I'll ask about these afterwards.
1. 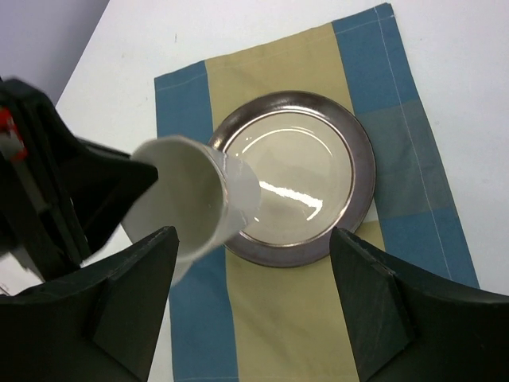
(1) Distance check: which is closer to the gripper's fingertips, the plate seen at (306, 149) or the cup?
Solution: the cup
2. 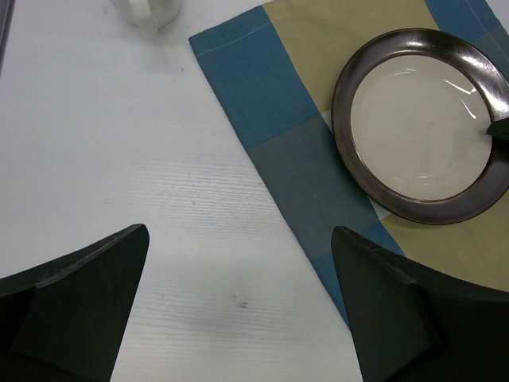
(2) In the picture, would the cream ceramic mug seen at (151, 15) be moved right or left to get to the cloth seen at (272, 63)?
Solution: right
